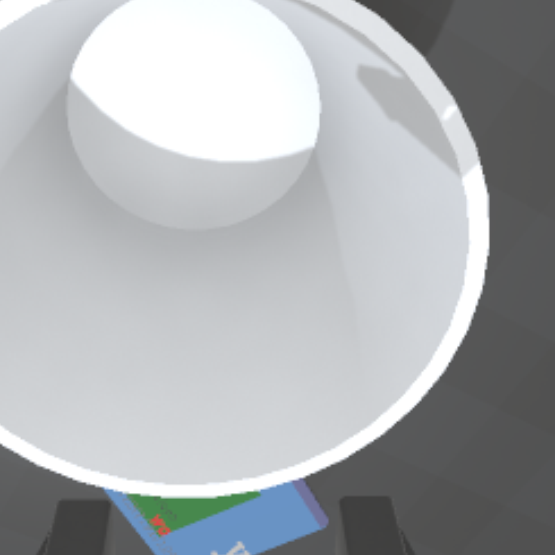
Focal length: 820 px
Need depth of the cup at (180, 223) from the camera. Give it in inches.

7.9 in

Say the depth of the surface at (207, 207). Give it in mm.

199 mm

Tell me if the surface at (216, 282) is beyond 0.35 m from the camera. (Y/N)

N

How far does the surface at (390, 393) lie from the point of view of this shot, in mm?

141 mm

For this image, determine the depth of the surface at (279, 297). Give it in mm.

176 mm

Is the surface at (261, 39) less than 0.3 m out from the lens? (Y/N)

Y

